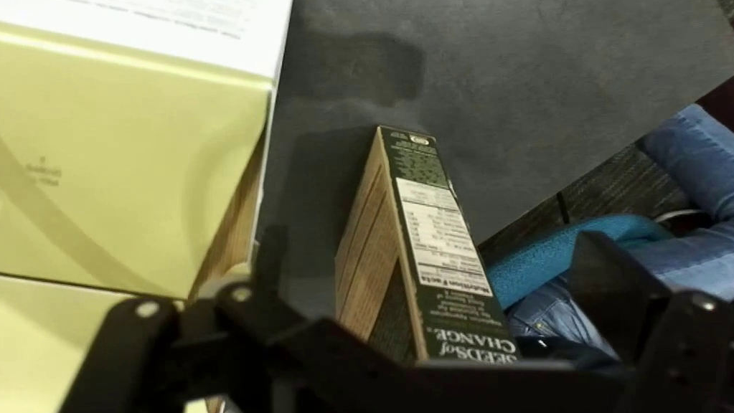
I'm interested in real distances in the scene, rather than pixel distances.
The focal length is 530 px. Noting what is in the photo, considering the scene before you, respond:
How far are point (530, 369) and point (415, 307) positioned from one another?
0.079 m

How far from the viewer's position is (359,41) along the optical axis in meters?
0.278

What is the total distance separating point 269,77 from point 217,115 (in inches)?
0.67

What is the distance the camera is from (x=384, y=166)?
264 millimetres

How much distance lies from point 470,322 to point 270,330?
0.306 ft

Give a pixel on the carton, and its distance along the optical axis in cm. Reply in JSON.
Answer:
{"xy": [442, 237], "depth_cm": 21.6}

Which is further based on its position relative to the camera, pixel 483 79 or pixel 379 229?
pixel 483 79

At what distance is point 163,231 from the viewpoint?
6.04 inches

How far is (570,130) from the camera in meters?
0.311

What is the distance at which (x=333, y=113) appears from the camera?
0.970 feet

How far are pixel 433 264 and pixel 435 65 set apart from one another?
134mm

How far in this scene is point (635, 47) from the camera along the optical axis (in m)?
0.290

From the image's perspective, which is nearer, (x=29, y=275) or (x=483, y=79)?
(x=29, y=275)

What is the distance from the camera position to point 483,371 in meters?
0.097

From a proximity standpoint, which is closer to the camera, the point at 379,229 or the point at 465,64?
the point at 379,229

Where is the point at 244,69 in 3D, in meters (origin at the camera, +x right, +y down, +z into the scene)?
(-0.031, -0.035, 0.132)

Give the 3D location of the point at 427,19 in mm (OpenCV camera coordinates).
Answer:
(32, -98, 276)

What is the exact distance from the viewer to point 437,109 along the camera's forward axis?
29.9cm
